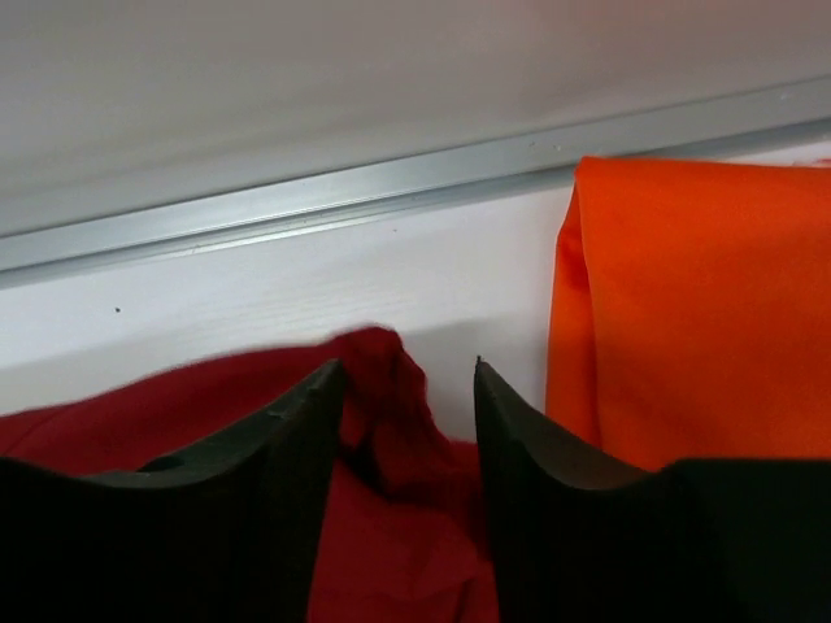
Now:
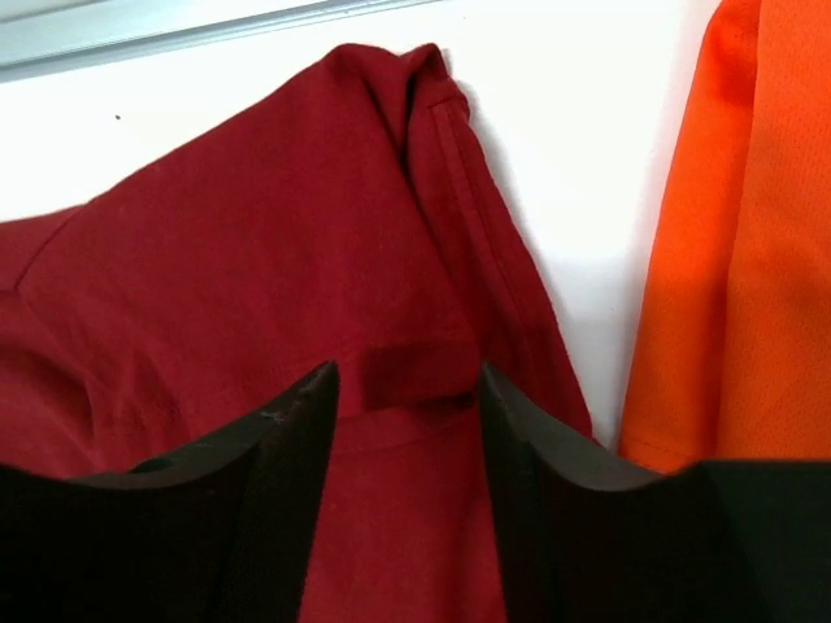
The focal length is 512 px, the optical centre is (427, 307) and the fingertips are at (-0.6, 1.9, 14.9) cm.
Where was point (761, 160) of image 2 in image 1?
[600, 328]
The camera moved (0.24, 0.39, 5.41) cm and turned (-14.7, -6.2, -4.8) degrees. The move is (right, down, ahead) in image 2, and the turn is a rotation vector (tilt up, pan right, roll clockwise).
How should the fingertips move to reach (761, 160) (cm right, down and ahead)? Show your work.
In image 1: (600, 328)
Lens distortion: small
Corrected for the turn = (600, 328) rotated by (14.7, 6.2, 4.8) degrees = (672, 211)
Shift in x = 672 - 761 = -89 px
Pixels from centre = 672 - 427 = 245 px
Depth = (focal length * move right - pixels from centre * move ahead) / shift = (512 * 0.24 - 245 * 5.41) / (-89) = (122.88 - 1325.45) / (-89) = -1202.57 / (-89) = 13.5 cm
Right of the camera: about 8.9 cm
Down from the camera: about -4.0 cm
From the fingertips = (right, down, depth) - fingertips = (8.9, -4.0, 13.5) - (-0.6, 1.9, 14.9) = (9.5, -5.9, -1.4) cm
Is that point where the fingertips would close? no
